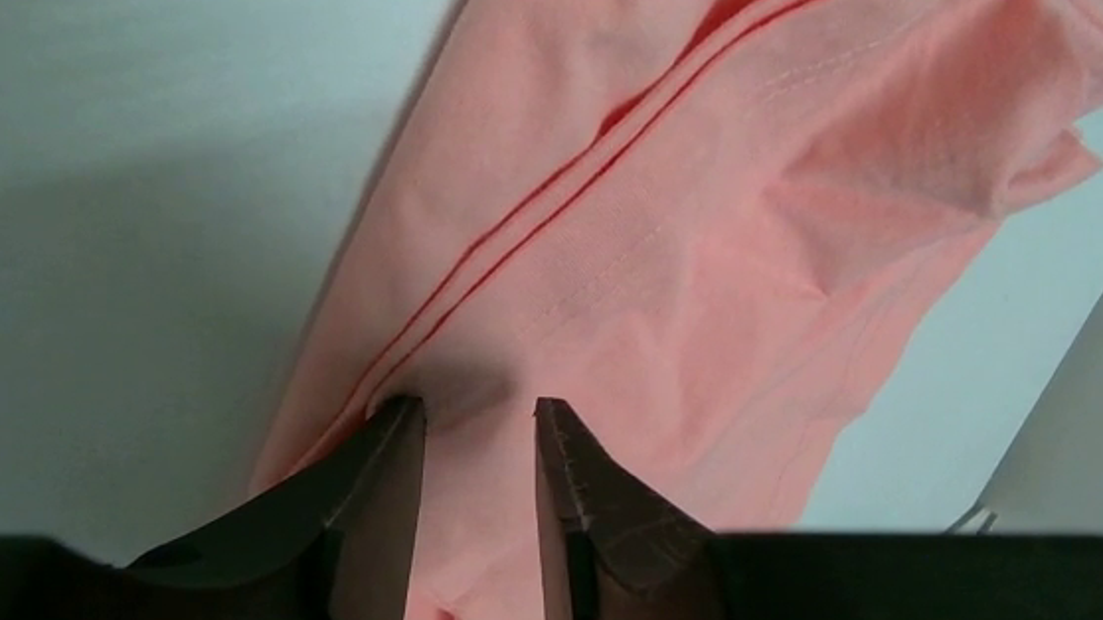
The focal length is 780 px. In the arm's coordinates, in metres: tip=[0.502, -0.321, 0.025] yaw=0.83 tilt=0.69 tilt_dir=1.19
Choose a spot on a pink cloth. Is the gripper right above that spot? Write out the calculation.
Pink cloth: pixel (748, 85)
Going straight down, the gripper lands at: (471, 409)
Offset right in the image ≈ 0.060 m
Offset up in the image ≈ 0.051 m
Image right, in the arm's axes = (cos(yaw), sin(yaw)) = (cos(0.83), sin(0.83)) = (0.675, 0.738)
Image up, in the arm's axes = (-sin(yaw), cos(yaw)) = (-0.738, 0.675)
Move = offset right × image right + offset up × image up = 0.060 × (0.675, 0.738) + 0.051 × (-0.738, 0.675) = (0.003, 0.079) m
Target = tip + move = (0.502, -0.321) + (0.003, 0.079) = (0.505, -0.242) m
Length of the move = √(0.003² + 0.079²) = 0.079 m
Lined up (within 0.02 m)? 0.079 ≥ 0.02, so no
